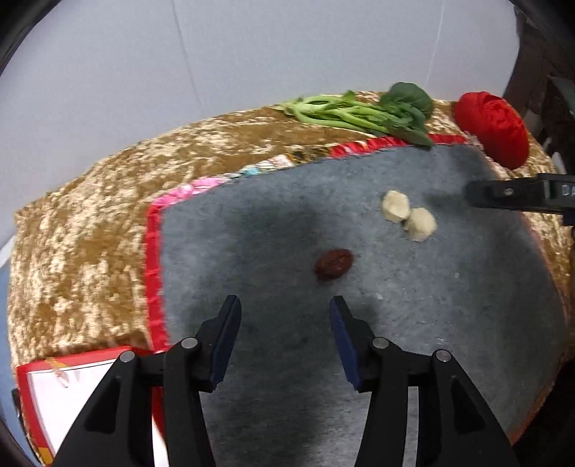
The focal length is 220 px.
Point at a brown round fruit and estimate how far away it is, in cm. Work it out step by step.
Pixel: (334, 263)
Edges: (330, 250), (337, 277)
Size in the image = √((337 − 330)² + (277 − 250)²) = 28 px
Real size ≈ 1.8 cm
Distance = focal length × real size / size in the image = 220 × 1.8 / 28 = 14.1 cm
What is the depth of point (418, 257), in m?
0.156
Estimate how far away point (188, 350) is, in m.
0.067
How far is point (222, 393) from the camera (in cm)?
10.9
